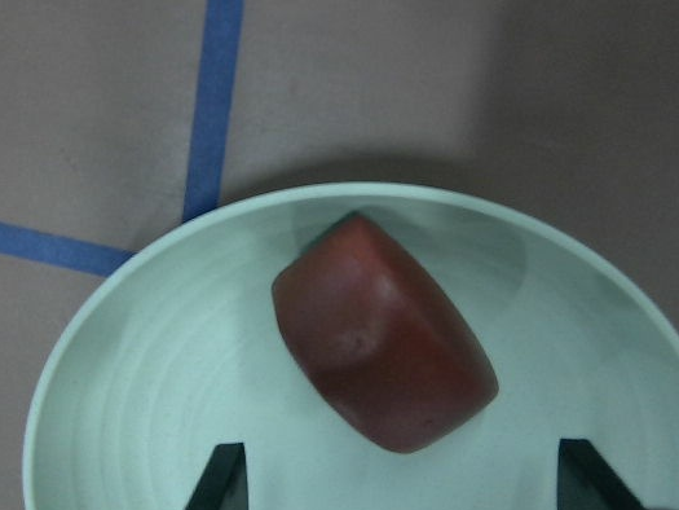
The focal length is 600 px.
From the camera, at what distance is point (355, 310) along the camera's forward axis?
5.56 inches

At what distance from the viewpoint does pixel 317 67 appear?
0.164 m

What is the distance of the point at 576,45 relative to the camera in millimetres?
158

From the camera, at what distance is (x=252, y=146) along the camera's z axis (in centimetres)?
17.2

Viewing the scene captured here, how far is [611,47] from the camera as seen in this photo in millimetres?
158

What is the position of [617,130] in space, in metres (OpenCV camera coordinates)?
(0.077, -0.034, 0.163)

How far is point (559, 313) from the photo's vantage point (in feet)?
0.549

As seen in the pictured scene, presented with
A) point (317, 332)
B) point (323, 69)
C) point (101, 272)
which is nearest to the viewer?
point (317, 332)

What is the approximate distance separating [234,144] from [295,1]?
4.2 cm

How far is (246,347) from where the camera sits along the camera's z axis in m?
0.185

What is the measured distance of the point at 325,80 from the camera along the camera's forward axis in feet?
0.542

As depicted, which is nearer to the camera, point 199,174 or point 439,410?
point 439,410

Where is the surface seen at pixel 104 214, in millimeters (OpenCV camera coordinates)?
(-70, -12, 180)

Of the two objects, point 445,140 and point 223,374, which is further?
point 223,374

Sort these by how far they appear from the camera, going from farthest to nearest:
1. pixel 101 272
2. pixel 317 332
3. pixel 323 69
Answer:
pixel 101 272
pixel 323 69
pixel 317 332

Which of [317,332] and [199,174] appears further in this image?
[199,174]

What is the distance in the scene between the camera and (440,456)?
0.628 feet

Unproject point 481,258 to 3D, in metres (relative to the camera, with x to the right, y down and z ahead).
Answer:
(0.039, 0.001, 0.164)

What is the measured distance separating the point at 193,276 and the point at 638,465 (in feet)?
0.462

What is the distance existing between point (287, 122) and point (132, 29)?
49mm

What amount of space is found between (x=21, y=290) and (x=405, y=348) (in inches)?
4.93

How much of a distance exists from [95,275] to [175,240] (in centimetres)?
5.0

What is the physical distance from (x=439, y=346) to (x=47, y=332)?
0.127 m
